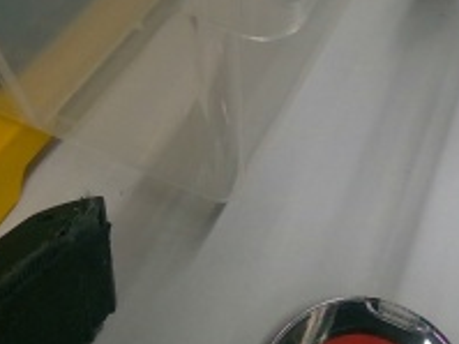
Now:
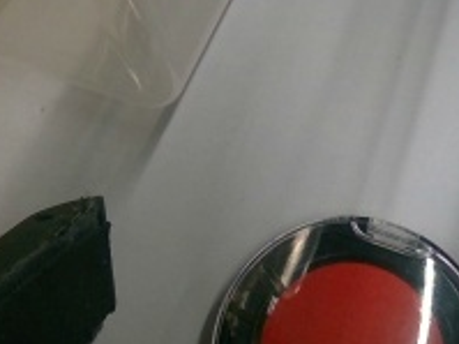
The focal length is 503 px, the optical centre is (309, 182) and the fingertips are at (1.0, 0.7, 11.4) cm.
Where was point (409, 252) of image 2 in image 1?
[411, 329]
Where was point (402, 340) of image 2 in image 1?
out of view
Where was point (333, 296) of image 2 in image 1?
out of view
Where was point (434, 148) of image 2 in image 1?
[434, 247]
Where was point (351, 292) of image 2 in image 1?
out of view
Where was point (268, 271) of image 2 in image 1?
[296, 338]
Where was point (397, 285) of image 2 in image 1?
out of view
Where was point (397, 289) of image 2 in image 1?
out of view
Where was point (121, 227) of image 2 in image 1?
[180, 295]
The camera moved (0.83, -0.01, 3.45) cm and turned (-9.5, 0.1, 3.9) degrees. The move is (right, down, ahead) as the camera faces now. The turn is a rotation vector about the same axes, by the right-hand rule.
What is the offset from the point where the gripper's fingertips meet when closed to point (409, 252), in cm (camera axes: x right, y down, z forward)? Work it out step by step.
Match in image 1: (411, 329)
Lens distortion: small
Without the rotation = (411, 329) rotated by (9.5, -0.1, -3.9) degrees = (413, 235)
Disparity in y = 235 - 252 = -17 px
Pixels from centre = 235 - 182 = 53 px
Depth = (focal length * move down - pixels from centre * move ahead) / disparity = (503 * (-0.01) - 53 * 3.45) / (-17) = (-5.03 - 182.85) / (-17) = -187.88 / (-17) = 11.1 cm
Right of the camera = (x - centre x) * depth / focal length = (409 - 309) * 11.1 / 503 = 2.2 cm
Down from the camera = (y - centre y) * depth / focal length = (252 - 182) * 11.1 / 503 = 1.5 cm
From the fingertips = (right, down, depth) - fingertips = (2.2, 1.5, 11.1) - (1.0, 0.7, 11.4) = (1.2, 0.8, -0.3) cm
Between the fingers? yes
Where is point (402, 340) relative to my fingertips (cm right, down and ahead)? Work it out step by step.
Match in image 1: out of view, so can't triangulate
Depth ~ 11.1 cm
Right of the camera = (x - centre x) * depth / focal length = (402 - 309) * 11.1 / 503 = 2.1 cm
Down from the camera = (y - centre y) * depth / focal length = (340 - 182) * 11.1 / 503 = 3.5 cm
From the fingertips = (right, down, depth) - fingertips = (2.1, 3.5, 11.1) - (1.0, 0.7, 11.4) = (1.1, 2.8, -0.3) cm
Between the fingers? no
